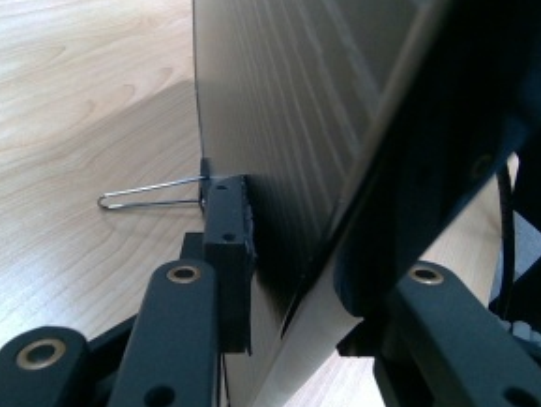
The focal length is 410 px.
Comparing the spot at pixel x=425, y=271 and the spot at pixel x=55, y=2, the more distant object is the spot at pixel x=55, y=2.
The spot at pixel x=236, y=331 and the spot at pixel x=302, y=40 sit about 5.9 centimeters from each other.
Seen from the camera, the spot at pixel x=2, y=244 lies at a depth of 21.7 centimeters.
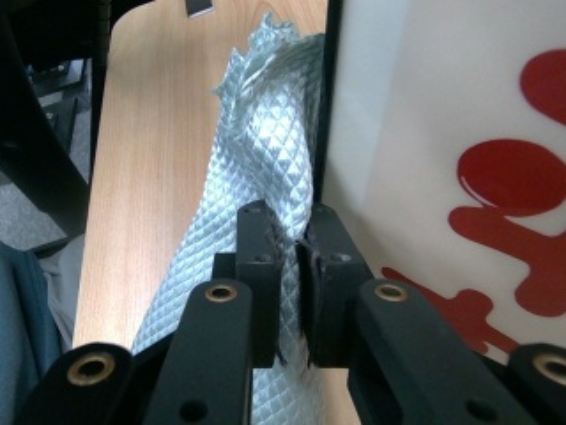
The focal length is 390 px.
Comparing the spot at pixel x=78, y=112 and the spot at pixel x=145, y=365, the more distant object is the spot at pixel x=78, y=112.
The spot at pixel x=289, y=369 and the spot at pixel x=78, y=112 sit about 143.0 centimeters from each other.
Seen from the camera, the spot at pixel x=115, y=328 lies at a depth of 18.2 centimeters.
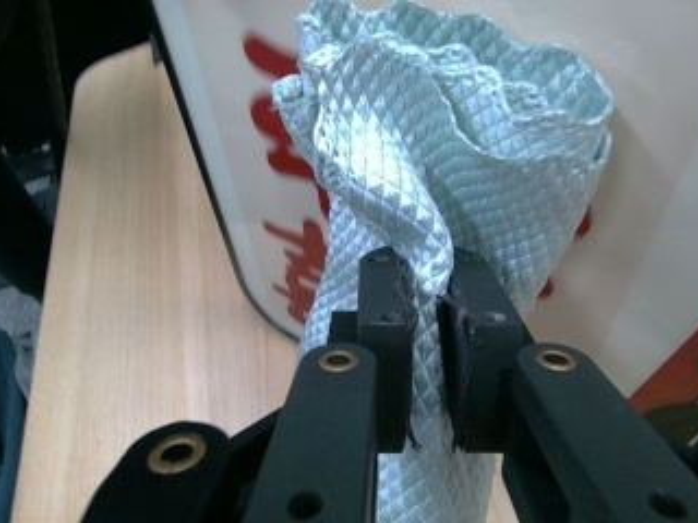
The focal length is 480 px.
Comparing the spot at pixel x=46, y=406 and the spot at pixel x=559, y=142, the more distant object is the spot at pixel x=46, y=406.
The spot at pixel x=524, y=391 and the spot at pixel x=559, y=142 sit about 3.6 centimeters from each other.
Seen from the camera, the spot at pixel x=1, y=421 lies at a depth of 25.7 centimeters.
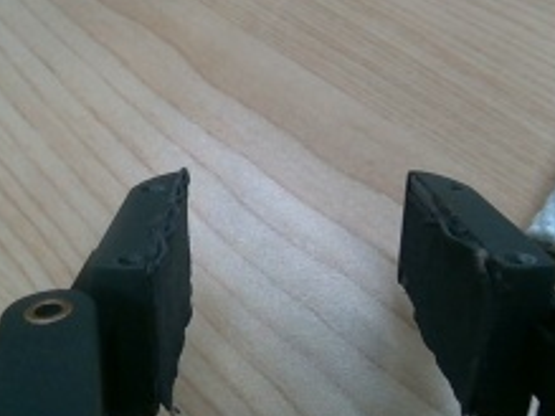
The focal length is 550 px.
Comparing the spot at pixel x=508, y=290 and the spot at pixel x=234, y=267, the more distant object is the spot at pixel x=234, y=267.
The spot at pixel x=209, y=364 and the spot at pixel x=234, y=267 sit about 2.1 centimeters from each other.
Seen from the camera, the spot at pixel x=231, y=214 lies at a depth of 12.8 centimeters.
